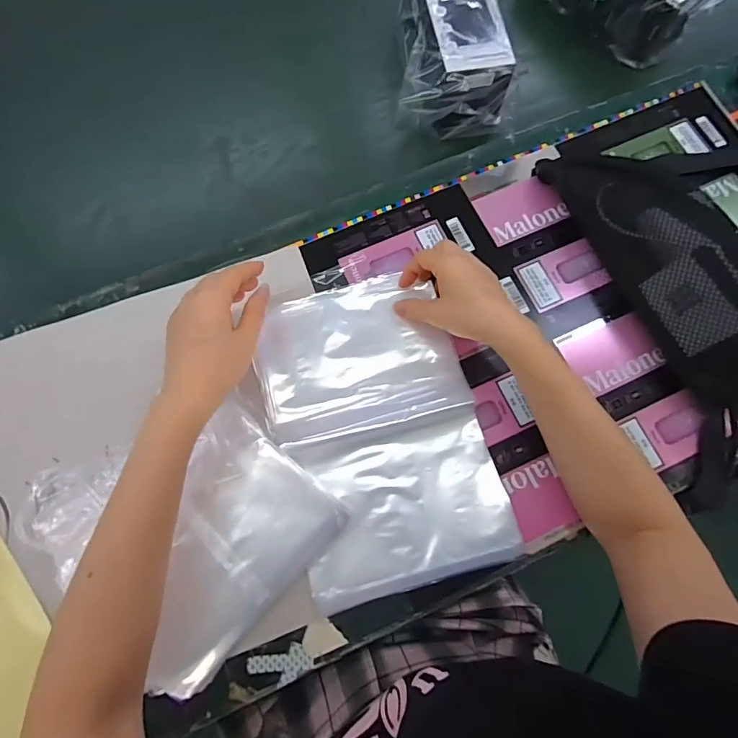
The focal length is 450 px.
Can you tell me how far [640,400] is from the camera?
1.395 feet

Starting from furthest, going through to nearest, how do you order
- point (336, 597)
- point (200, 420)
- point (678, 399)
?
point (678, 399)
point (336, 597)
point (200, 420)

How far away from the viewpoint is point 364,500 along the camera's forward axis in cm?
40.1

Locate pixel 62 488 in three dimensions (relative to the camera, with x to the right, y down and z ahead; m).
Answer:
(-0.252, 0.099, 0.368)

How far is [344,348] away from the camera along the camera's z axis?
1.432 ft

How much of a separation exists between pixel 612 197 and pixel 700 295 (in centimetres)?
13.8

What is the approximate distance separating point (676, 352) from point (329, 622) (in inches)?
15.49

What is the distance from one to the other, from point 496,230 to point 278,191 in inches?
9.55

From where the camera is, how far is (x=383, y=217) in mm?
480

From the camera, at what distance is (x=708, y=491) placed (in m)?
0.412

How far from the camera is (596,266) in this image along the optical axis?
18.15 inches

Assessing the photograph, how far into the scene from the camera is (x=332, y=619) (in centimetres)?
38.1

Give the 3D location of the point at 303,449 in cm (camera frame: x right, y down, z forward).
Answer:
(-6.0, 7.3, 40.7)

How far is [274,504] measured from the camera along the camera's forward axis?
1.226 ft

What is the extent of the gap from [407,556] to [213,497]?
171mm

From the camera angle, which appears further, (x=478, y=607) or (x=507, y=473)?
(x=478, y=607)

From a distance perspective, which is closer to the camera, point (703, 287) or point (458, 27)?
point (703, 287)

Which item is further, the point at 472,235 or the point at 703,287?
the point at 472,235

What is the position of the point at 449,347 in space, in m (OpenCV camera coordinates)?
(0.078, -0.021, 0.437)

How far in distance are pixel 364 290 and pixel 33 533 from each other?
35.8 cm

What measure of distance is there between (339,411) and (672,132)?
19.45 inches

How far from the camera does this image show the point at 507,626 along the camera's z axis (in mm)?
471

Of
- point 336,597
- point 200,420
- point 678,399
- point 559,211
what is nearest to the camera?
point 200,420
